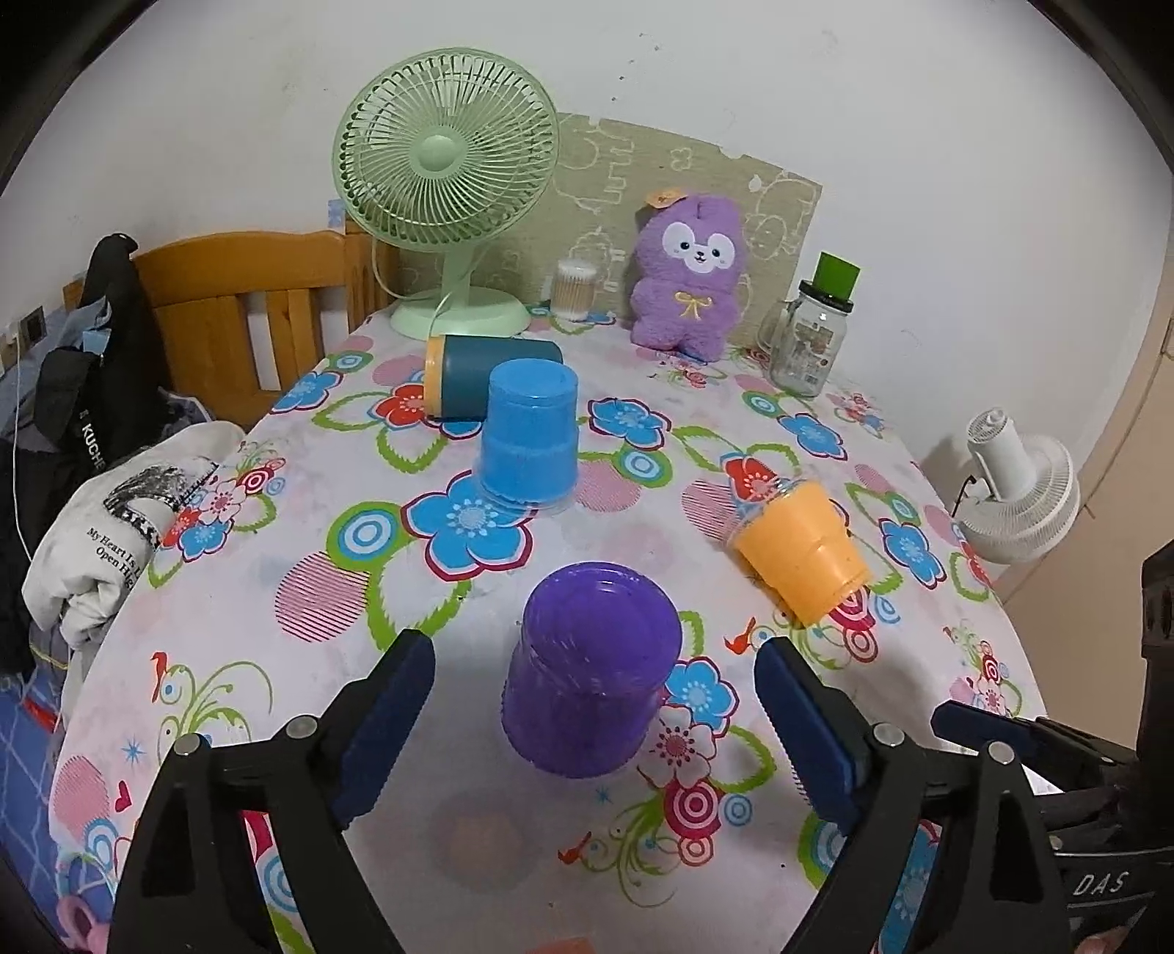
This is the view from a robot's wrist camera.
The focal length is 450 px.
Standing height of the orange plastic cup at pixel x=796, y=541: 6.6 cm
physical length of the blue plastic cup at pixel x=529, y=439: 9.3 cm
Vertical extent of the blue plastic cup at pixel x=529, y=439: 8.0 cm
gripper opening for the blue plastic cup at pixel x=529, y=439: 5.7 cm
